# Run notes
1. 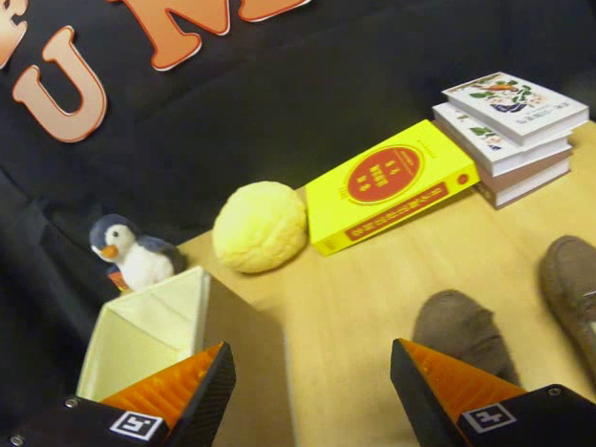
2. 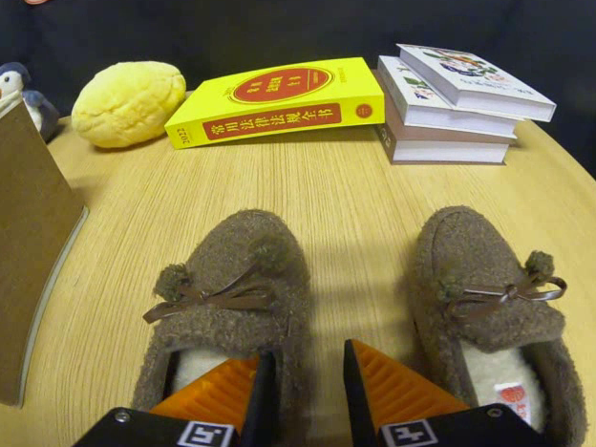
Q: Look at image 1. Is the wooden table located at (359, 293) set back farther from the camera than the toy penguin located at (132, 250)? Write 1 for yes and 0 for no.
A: 0
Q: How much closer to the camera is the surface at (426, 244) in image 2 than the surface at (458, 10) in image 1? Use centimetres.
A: 27.1
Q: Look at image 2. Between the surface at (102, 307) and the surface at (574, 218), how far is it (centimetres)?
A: 49.5
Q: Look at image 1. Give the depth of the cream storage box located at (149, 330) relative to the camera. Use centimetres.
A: 39.6
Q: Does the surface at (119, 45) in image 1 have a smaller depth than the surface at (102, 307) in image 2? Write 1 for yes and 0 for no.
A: 0
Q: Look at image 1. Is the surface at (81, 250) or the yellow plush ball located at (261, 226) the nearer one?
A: yellow plush ball located at (261, 226)
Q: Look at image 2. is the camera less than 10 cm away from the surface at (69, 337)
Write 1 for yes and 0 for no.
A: 0
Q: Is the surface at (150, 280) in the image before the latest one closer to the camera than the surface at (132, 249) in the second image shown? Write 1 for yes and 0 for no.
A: 0
